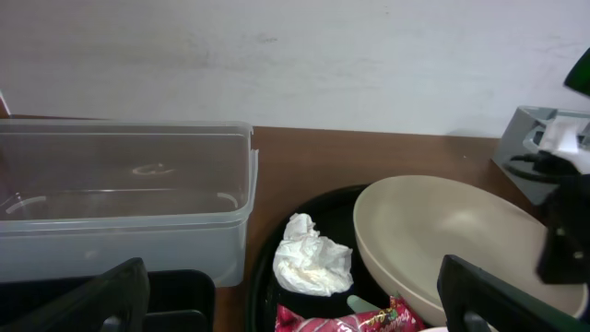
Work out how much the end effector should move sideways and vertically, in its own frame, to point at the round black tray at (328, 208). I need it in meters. right by 0.040, then down by 0.150
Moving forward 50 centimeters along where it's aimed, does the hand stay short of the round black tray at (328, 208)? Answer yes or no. no
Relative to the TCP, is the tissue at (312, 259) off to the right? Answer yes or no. yes
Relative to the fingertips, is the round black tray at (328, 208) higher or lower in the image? higher
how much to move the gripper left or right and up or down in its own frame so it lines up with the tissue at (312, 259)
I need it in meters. right by 0.014, then down by 0.136
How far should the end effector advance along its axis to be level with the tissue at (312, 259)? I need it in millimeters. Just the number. 149
